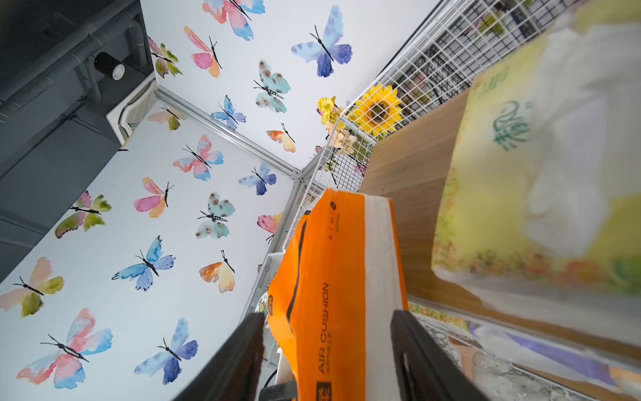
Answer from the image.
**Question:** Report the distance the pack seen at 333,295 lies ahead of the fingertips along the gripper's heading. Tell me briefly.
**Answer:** Roughly 0.9 inches ahead of the tips.

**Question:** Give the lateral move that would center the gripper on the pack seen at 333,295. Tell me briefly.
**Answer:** 0.2 inches right, approximately.

